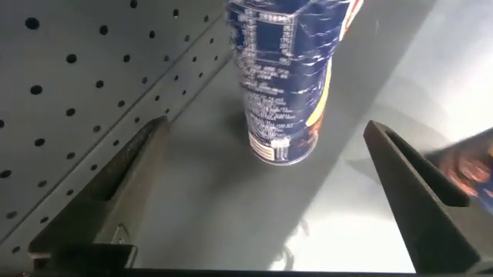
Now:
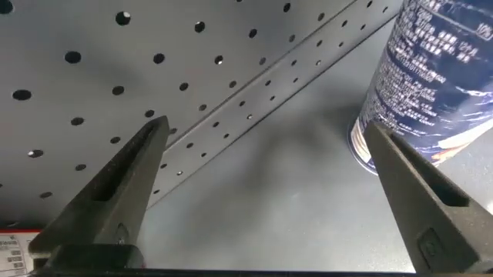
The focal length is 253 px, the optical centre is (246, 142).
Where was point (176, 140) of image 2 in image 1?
[77, 164]
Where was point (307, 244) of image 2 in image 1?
[219, 225]
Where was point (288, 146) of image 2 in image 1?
[189, 149]
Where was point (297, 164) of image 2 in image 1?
[200, 162]
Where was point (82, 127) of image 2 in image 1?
out of view
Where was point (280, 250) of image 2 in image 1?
[198, 237]
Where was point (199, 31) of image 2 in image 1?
[73, 62]
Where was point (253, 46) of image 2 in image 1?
[131, 69]
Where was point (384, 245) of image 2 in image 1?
[278, 207]
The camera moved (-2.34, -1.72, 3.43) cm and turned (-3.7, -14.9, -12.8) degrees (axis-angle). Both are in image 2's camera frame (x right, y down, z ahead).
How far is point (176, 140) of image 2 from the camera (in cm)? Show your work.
In image 1: (77, 164)
Lens distortion: small
Without the rotation = (77, 164) rotated by (3.7, 14.9, 12.8) degrees = (160, 119)
Parallax in y = 119 − 140 = -21 px
Pixels from centre = 119 − 142 = -23 px
Depth = (focal length × move down − pixels from centre × move ahead) / parallax = (253 × (-1.72) − (-23) × 3.43) / (-21) = (-435.16 − (-78.89)) / (-21) = -356.27 / (-21) = 17.0 cm
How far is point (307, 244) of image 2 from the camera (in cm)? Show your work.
In image 1: (219, 225)
Lens distortion: small
Without the rotation = (219, 225) rotated by (3.7, 14.9, 12.8) degrees = (269, 207)
Parallax in x = 269 − 307 = -38 px
Pixels from centre = 269 − 246 = 23 px
Depth = (focal length × move right − pixels from centre × move ahead) / parallax = (253 × (-2.34) − 23 × 3.43) / (-38) = (-592.02 − 78.89) / (-38) = -670.91 / (-38) = 17.7 cm
